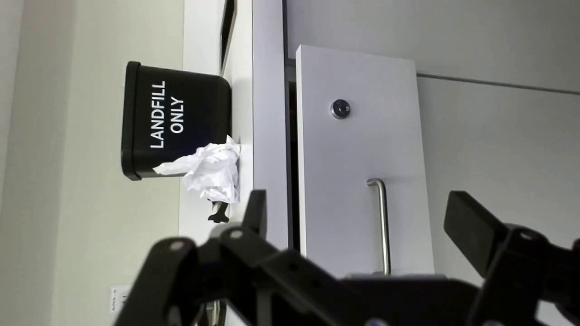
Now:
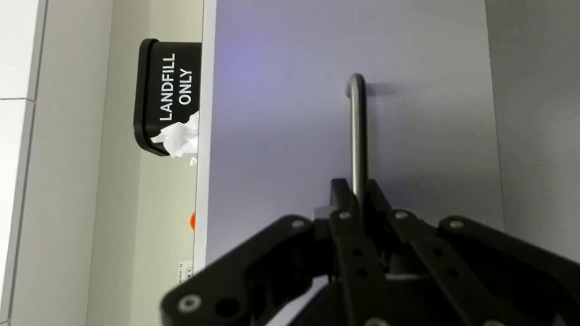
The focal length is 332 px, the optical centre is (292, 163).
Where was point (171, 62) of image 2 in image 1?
[161, 89]
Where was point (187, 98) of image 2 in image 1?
[179, 127]
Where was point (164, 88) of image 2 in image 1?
[154, 115]
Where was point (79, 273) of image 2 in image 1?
out of view
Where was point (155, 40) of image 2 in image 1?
[139, 64]
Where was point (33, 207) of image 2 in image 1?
out of view
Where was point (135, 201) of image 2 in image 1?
[55, 222]
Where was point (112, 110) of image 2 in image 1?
[25, 116]
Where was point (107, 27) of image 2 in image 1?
[20, 20]
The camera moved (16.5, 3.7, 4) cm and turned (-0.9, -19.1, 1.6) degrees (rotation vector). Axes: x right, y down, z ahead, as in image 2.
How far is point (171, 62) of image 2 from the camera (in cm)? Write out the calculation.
Match in image 1: (161, 89)
Lens distortion: small
With the camera's turn undone = (161, 89) rotated by (0.9, 19.1, -1.6) degrees = (276, 91)
Disparity in x = 276 - 171 = 105 px
Pixels from centre = 276 - 292 = -16 px
Depth = (focal length * move right - pixels from centre * move ahead) / disparity = (332 * 16.5 - (-16) * 4) / 105 = (5478 - (-64)) / 105 = 5542 / 105 = 52.8 cm
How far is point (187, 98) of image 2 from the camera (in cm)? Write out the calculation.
Match in image 1: (179, 127)
Lens distortion: small
With the camera's turn undone = (179, 127) rotated by (0.9, 19.1, -1.6) degrees = (293, 125)
Disparity in x = 293 - 187 = 106 px
Pixels from centre = 293 - 292 = 1 px
Depth = (focal length * move right - pixels from centre * move ahead) / disparity = (332 * 16.5 - 1 * 4) / 106 = (5478 - 4) / 106 = 5474 / 106 = 51.6 cm
